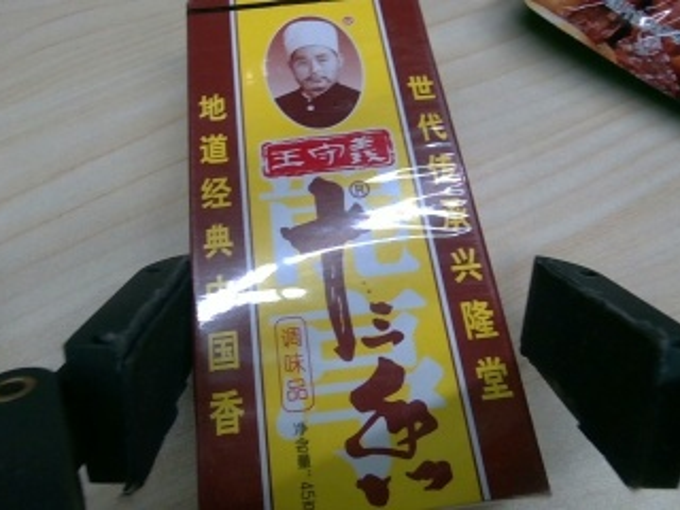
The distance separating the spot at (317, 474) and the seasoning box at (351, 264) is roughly 37 mm.
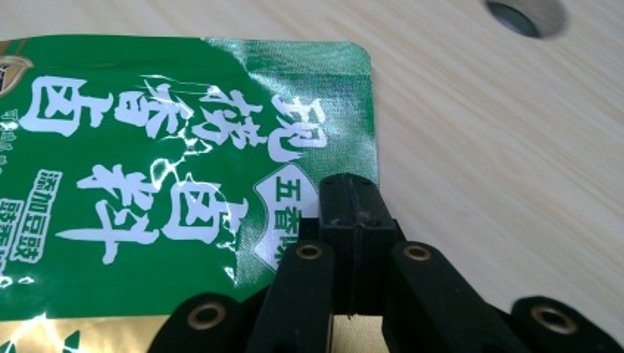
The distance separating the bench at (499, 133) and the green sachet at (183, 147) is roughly 126 mm.
